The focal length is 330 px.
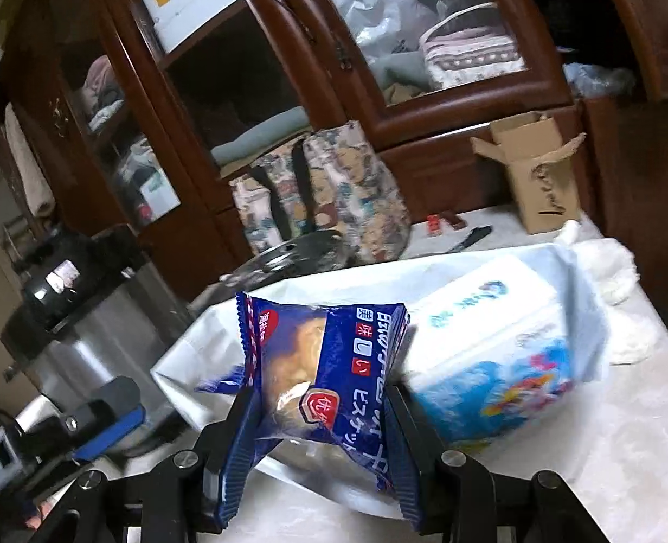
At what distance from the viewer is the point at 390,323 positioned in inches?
5.14

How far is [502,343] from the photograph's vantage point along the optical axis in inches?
5.26

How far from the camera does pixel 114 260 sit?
0.960ft

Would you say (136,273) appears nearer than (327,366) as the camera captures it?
No

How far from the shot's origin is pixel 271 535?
0.591ft

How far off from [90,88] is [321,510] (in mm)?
1283

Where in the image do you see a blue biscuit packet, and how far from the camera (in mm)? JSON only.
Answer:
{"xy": [323, 368], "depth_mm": 116}

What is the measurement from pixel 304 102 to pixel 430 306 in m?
0.51

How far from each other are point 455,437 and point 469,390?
37 mm

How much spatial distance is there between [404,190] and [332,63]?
0.858ft

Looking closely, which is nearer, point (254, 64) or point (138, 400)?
point (138, 400)

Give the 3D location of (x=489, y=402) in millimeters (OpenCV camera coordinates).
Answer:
(81, 65, 149)

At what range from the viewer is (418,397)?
0.484 ft

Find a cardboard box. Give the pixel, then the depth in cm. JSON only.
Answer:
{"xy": [540, 172], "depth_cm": 34.7}

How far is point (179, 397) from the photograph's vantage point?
8.76 inches

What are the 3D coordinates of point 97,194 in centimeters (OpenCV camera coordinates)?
(-73.3, -26.8, 84.2)

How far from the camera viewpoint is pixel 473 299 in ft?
0.52

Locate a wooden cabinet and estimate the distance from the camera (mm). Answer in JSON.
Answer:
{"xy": [378, 42], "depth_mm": 493}

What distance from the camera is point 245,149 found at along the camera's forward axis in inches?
26.88

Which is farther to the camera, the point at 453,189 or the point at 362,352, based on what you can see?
the point at 453,189
